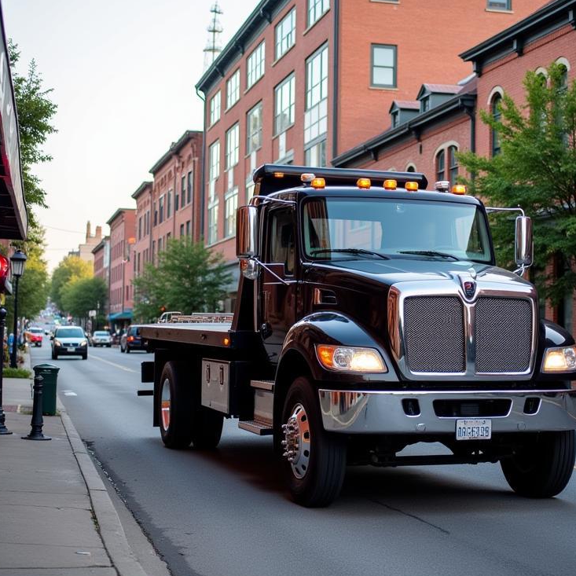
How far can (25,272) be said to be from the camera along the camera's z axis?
2094 inches

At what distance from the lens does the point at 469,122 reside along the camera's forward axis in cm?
3324

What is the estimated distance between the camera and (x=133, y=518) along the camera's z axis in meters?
8.80

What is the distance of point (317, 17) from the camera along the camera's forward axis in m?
47.8

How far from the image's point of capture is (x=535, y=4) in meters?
48.6

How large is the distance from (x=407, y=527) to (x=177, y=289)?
4898 cm

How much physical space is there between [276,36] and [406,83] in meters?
11.4

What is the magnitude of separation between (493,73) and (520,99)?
86.6 inches

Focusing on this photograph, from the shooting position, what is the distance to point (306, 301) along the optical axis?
9.57m

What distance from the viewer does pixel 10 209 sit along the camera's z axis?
16767mm

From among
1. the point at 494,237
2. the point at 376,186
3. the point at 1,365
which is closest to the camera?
the point at 376,186

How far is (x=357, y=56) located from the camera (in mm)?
45130

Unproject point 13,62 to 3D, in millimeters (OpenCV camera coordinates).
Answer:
(-8510, -7004, 32095)

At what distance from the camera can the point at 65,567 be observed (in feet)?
20.3

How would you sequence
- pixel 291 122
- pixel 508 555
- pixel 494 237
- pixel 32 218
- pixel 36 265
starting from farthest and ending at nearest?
1. pixel 36 265
2. pixel 291 122
3. pixel 32 218
4. pixel 494 237
5. pixel 508 555

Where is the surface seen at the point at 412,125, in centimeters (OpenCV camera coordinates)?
(442, -575, 3622)

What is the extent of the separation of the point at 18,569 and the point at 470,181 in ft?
64.4

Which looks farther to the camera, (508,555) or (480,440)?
(480,440)

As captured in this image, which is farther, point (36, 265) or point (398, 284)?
point (36, 265)

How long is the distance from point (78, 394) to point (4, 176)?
13.6 meters

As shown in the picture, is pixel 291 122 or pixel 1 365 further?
pixel 291 122

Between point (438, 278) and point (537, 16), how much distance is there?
21751 millimetres

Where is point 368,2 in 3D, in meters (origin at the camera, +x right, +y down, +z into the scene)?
(3.54, -12.61, 45.24)
